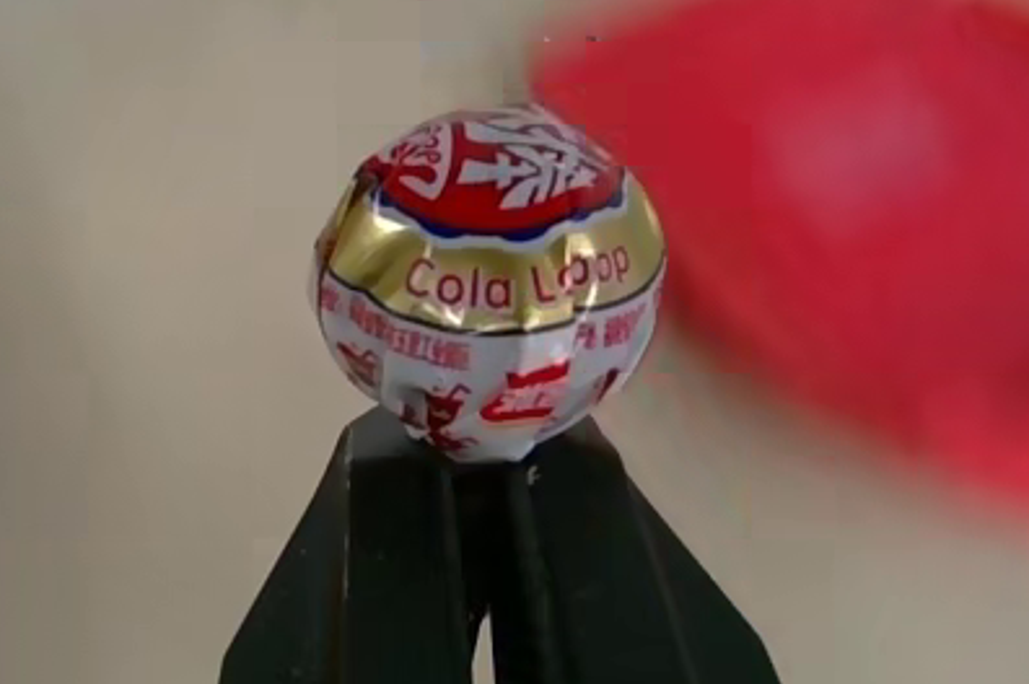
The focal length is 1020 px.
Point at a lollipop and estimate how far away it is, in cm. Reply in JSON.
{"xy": [491, 283], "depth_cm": 7.0}
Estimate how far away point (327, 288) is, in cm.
7.7
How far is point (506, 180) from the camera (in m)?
0.073
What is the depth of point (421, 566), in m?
0.068
